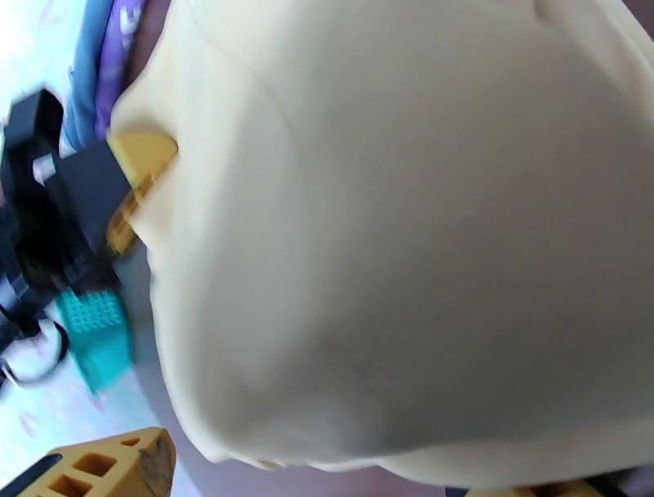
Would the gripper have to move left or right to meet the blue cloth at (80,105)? left
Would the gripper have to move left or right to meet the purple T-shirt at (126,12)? left
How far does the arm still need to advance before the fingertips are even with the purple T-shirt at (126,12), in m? 0.206 meters
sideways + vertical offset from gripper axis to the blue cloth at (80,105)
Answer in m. 0.214 meters left, 0.115 meters up
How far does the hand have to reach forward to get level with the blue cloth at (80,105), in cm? 20.5 centimeters
